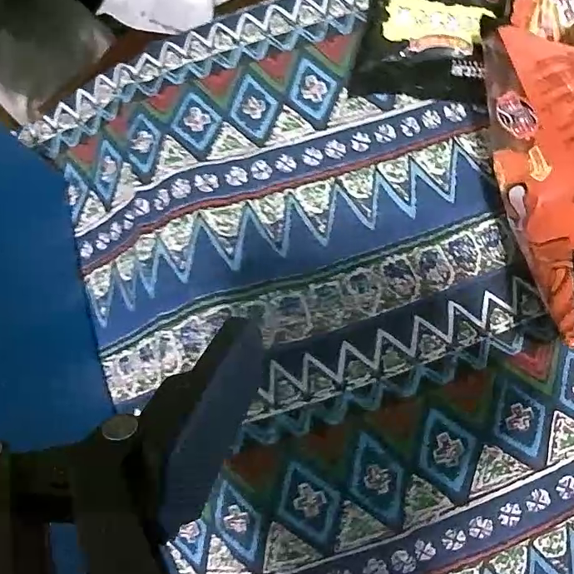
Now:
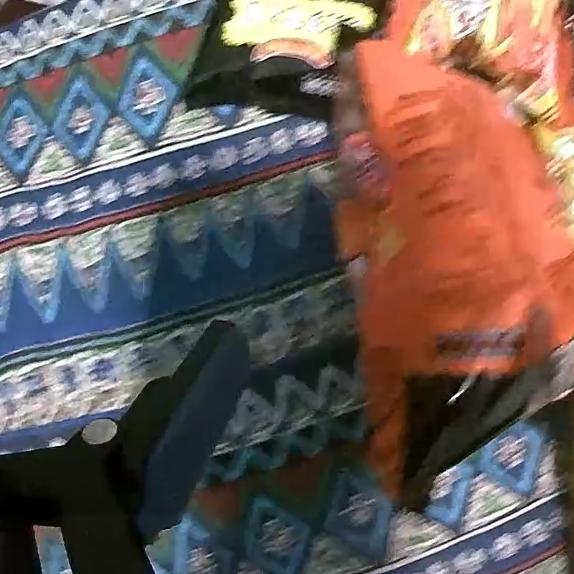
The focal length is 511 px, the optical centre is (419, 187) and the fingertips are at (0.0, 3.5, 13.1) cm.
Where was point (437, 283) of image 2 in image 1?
out of view
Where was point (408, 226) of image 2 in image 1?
[554, 153]
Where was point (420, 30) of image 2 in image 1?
[536, 22]
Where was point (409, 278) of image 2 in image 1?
[561, 188]
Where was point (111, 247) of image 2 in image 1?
[293, 205]
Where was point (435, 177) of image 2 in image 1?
[572, 113]
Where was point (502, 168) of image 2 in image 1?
out of view
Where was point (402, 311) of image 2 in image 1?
[559, 212]
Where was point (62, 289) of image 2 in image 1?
[248, 242]
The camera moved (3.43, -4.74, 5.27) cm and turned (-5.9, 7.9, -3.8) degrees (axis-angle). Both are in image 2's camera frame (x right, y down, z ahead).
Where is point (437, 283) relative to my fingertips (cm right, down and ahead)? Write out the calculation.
In image 1: out of view, so can't triangulate
Depth ~ 15.3 cm
Right of the camera = (x - centre x) * depth / focal length = (437 - 419) * 15.3 / 511 = 0.5 cm
Down from the camera = (y - centre y) * depth / focal length = (283 - 187) * 15.3 / 511 = 2.9 cm
From the fingertips = (right, down, depth) - fingertips = (0.5, 2.9, 15.3) - (0.0, 3.5, 13.1) = (0.5, -0.6, 2.2) cm
Between the fingers? no
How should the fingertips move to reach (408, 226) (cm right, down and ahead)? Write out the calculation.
In image 1: (554, 153)
Lens distortion: small
Corrected for the turn = (554, 153) rotated by (5.9, -7.9, 3.8) degrees = (486, 108)
Disparity in y = 108 - 226 = -118 px
Pixels from centre = 108 - 187 = -79 px
Depth = (focal length * move down - pixels from centre * move ahead) / disparity = (511 * (-4.74) - (-79) * 5.27) / (-118) = (-2422.14 - (-416.33)) / (-118) = -2005.81 / (-118) = 17.0 cm
Right of the camera = (x - centre x) * depth / focal length = (408 - 419) * 17.0 / 511 = -0.4 cm
Down from the camera = (y - centre y) * depth / focal length = (226 - 187) * 17.0 / 511 = 1.3 cm
From the fingertips = (right, down, depth) - fingertips = (-0.4, 1.3, 17.0) - (0.0, 3.5, 13.1) = (-0.4, -2.2, 3.9) cm
Between the fingers? no
